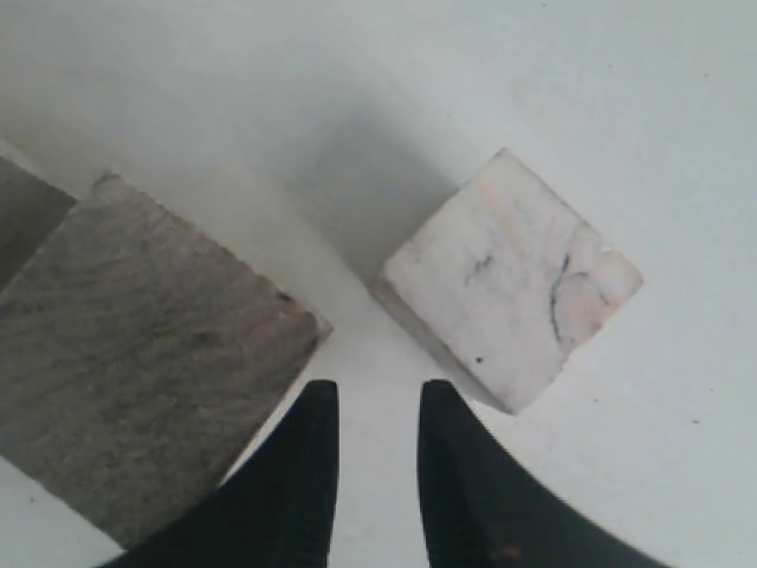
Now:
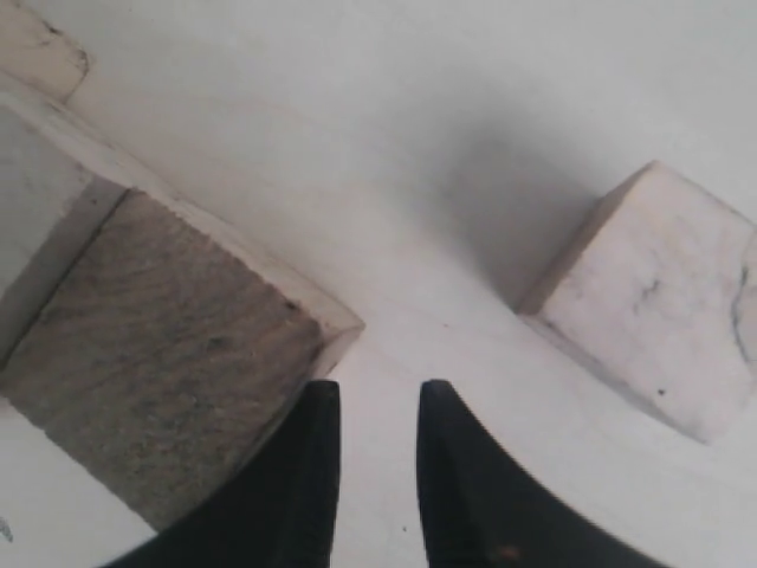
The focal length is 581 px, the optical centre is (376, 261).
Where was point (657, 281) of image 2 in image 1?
[489, 256]
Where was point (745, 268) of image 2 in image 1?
[568, 255]
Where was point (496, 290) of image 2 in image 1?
[354, 266]
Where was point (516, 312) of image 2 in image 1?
[368, 288]
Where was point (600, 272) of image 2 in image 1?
[440, 242]
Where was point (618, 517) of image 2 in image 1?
hidden
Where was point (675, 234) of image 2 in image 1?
[511, 216]
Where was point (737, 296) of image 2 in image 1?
[556, 279]
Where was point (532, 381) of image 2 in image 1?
[377, 359]
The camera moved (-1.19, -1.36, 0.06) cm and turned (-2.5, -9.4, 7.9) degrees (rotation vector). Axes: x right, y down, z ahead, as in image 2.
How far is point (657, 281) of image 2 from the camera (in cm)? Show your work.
In image 1: (489, 256)
Lens distortion: small
Without the rotation = (489, 256) rotated by (2.5, 9.4, -7.9) degrees = (588, 207)
Shift in y = 207 - 281 = -74 px
Pixels from centre = 207 - 261 = -54 px
Depth = (focal length · move down - pixels from centre · move ahead) / shift = (581 · (-1.36) - (-54) · 0.06) / (-74) = (-790.16 - (-3.24)) / (-74) = -786.92 / (-74) = 10.6 cm
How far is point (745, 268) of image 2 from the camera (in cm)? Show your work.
In image 1: (568, 255)
Lens distortion: small
Without the rotation = (568, 255) rotated by (2.5, 9.4, -7.9) degrees = (676, 193)
Shift in y = 193 - 268 = -75 px
Pixels from centre = 193 - 261 = -68 px
Depth = (focal length · move down - pixels from centre · move ahead) / shift = (581 · (-1.36) - (-68) · 0.06) / (-75) = (-790.16 - (-4.08)) / (-75) = -786.08 / (-75) = 10.5 cm
